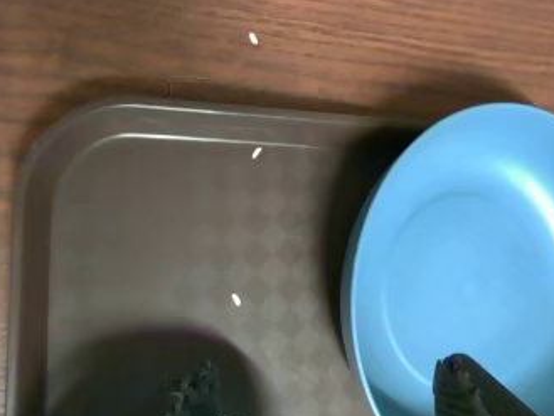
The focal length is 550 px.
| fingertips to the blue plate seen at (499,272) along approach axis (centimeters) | 20.4 |
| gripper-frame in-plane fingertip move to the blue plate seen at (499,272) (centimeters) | 10.7 to the right; 11.7 down |
